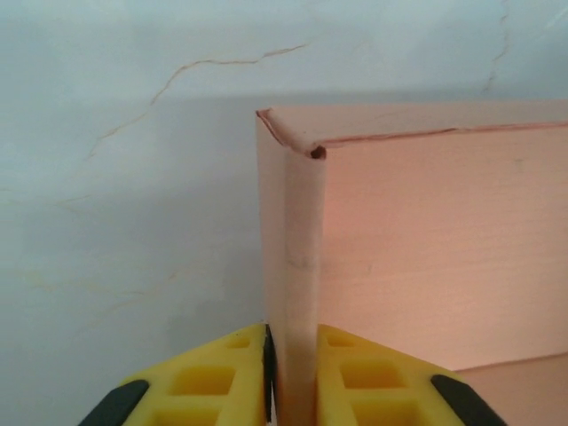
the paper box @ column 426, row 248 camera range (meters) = 0.118
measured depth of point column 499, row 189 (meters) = 0.114
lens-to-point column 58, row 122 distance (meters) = 0.154
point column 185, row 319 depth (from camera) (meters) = 0.140
